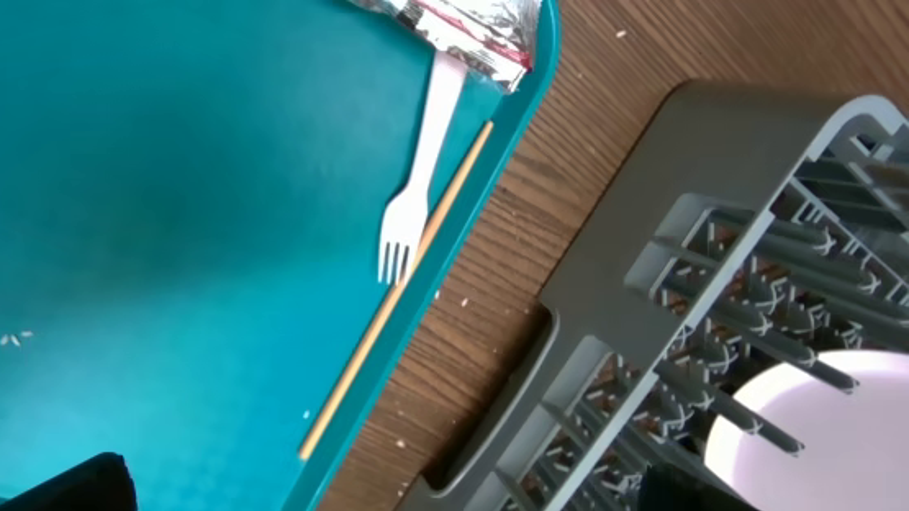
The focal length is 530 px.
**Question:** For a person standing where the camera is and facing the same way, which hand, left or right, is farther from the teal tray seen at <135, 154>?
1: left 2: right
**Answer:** 2: right

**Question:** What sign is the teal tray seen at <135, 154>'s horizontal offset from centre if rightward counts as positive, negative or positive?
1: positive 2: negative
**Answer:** 2: negative

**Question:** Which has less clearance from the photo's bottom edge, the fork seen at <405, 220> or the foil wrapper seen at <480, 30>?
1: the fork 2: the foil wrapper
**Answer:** 1: the fork

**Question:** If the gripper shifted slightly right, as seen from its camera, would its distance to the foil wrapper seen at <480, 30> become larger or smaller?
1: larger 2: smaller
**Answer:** 2: smaller

